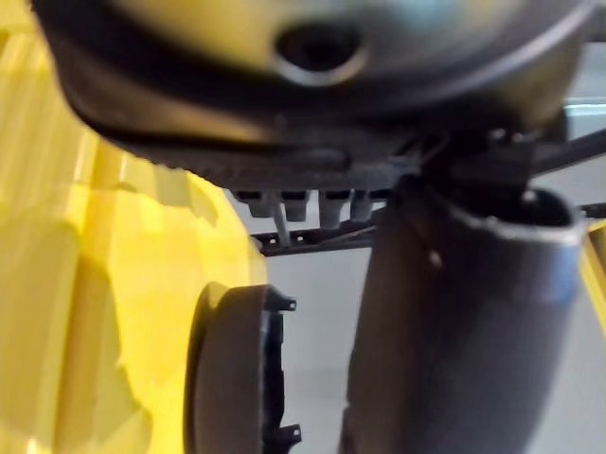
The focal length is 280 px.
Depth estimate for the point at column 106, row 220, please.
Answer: Roughly 122 millimetres.
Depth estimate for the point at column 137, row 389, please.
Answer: Roughly 122 millimetres.
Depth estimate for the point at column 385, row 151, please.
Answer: Roughly 53 millimetres.
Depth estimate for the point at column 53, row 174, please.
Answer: Roughly 118 millimetres.
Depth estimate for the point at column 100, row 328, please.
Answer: Roughly 108 millimetres.
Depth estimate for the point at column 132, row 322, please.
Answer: Roughly 125 millimetres.
